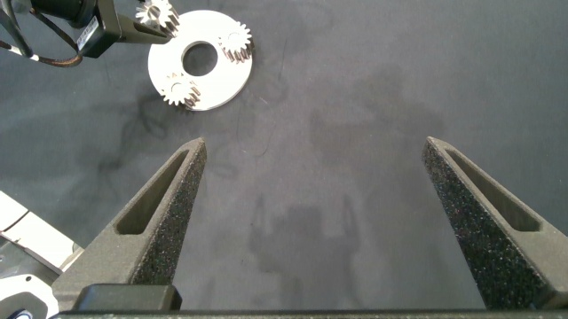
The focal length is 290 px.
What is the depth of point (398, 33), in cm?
37.4
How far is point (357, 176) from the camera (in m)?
0.354
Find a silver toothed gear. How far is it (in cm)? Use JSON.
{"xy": [180, 92], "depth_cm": 35.0}
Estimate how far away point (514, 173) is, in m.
0.345
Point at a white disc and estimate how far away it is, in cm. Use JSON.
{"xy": [204, 25], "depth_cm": 38.1}
